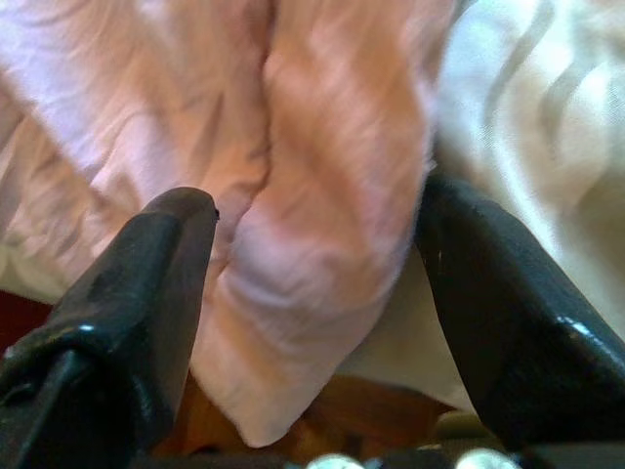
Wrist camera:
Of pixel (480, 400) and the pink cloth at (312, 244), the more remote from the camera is the pink cloth at (312, 244).
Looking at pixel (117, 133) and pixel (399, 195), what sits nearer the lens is pixel (399, 195).
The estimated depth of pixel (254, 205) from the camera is 11 centimetres.
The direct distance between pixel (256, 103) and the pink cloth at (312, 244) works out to 4 centimetres.
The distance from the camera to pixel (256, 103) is 10 centimetres.
